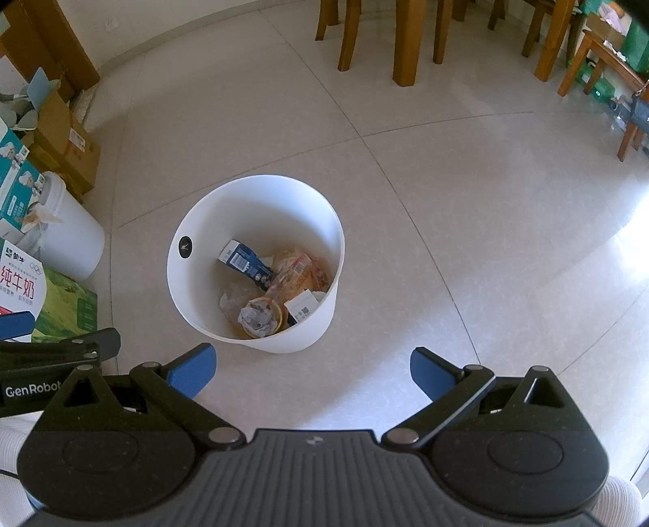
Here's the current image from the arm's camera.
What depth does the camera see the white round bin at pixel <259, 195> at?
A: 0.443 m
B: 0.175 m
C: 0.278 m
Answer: A
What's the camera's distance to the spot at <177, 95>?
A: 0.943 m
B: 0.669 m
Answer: A
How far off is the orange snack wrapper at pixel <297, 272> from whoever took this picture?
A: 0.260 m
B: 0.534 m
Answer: B
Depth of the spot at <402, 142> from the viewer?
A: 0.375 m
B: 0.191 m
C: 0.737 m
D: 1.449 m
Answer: C
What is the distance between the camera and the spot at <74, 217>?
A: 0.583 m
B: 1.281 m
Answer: A
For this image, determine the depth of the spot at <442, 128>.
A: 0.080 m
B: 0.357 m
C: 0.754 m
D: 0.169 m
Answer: C
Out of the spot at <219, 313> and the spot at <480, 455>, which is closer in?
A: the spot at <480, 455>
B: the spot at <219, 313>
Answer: A
